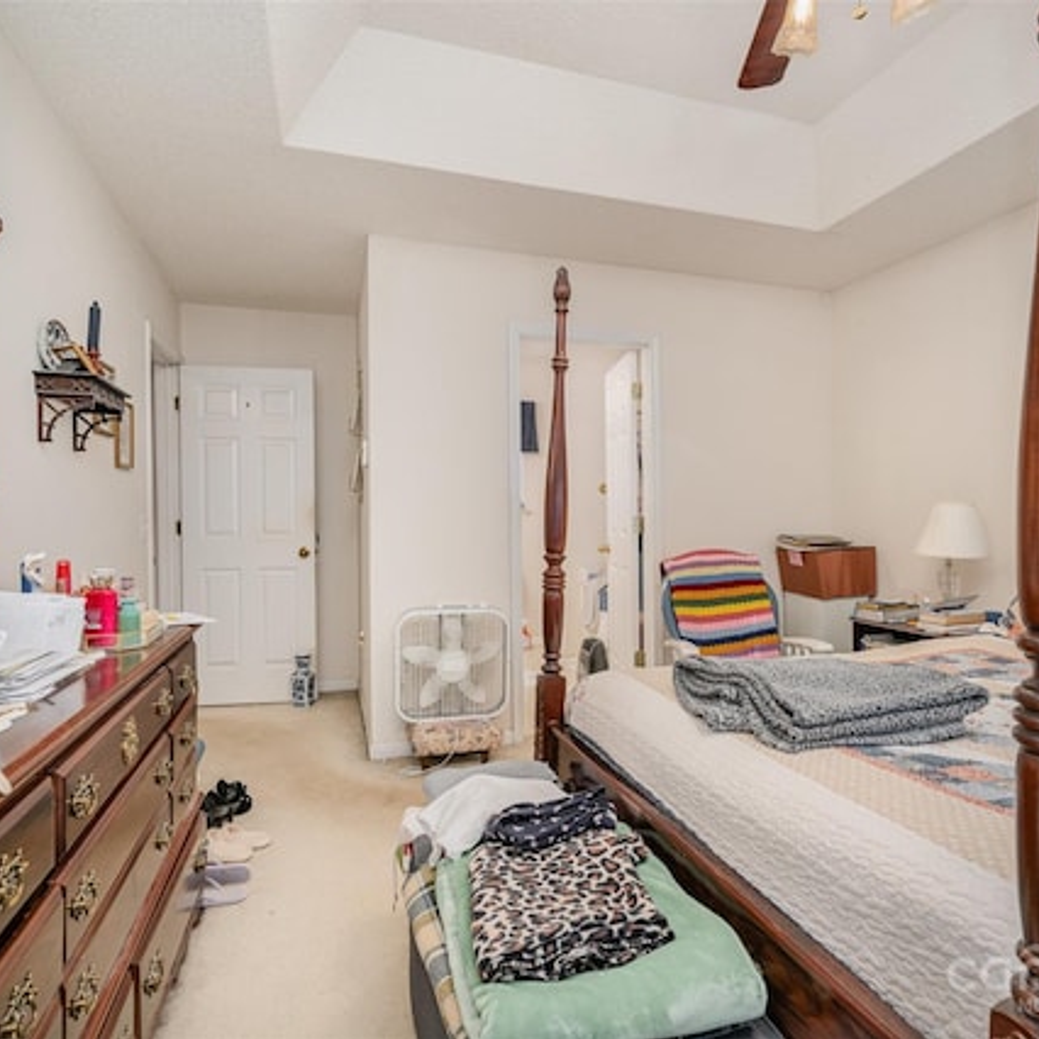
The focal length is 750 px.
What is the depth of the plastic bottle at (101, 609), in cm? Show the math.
Opposite edges: (101, 571), (102, 648)
Real span ~ 18.1 cm
Apparent span = sqrt((102 - 101)**2 + (648 - 571)**2) = 77 px
Depth = focal length * real span / apparent span = 750 * 18.1 / 77 = 176.3 cm
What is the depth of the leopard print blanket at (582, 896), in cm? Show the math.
Opposite edges: (470, 930), (674, 930)
Real span ~ 34.2 cm
Apparent span = 674 - 470 = 204 px
Depth = focal length * real span / apparent span = 750 * 34.2 / 204 = 125.7 cm
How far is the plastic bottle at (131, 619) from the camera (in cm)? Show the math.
Opposite edges: (130, 596), (130, 646)
Real span ~ 11.9 cm
Apparent span = 646 - 596 = 50 px
Depth = focal length * real span / apparent span = 750 * 11.9 / 50 = 178.5 cm
